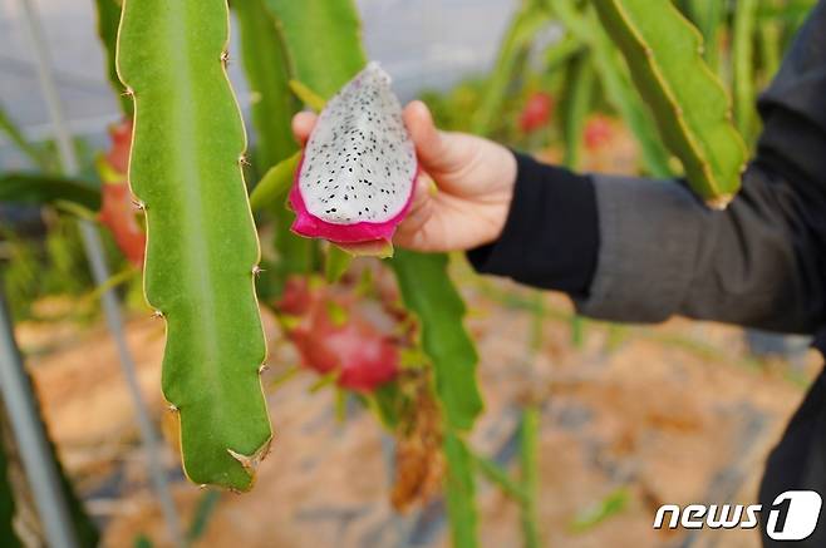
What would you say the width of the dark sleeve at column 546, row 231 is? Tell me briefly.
The span of the dark sleeve at column 546, row 231 from edge to edge is 3.3in.
